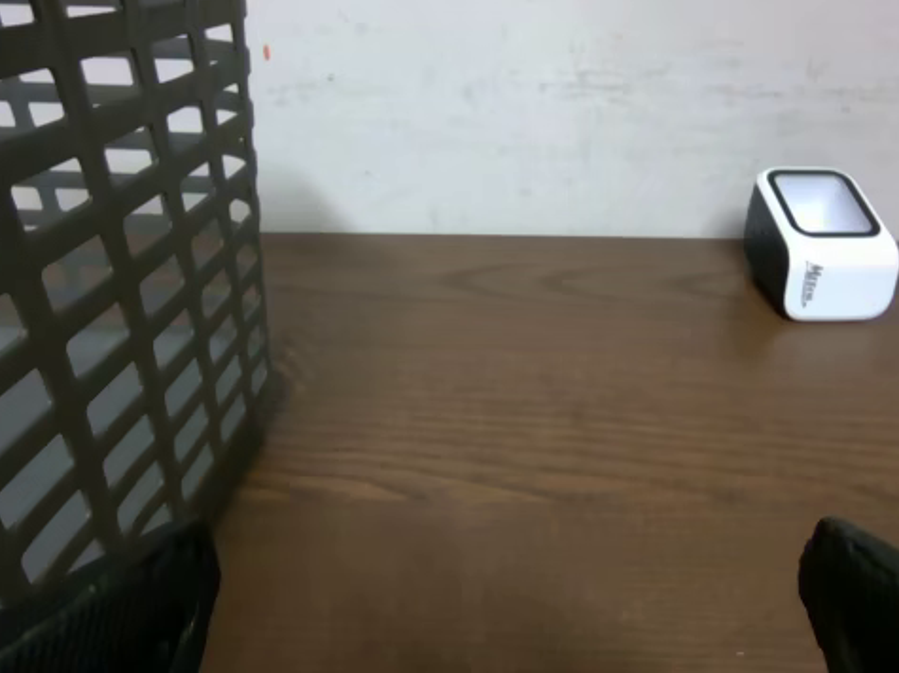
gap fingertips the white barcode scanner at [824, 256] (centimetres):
44.3
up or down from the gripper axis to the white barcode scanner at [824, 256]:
down
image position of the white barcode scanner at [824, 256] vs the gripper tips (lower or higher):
higher
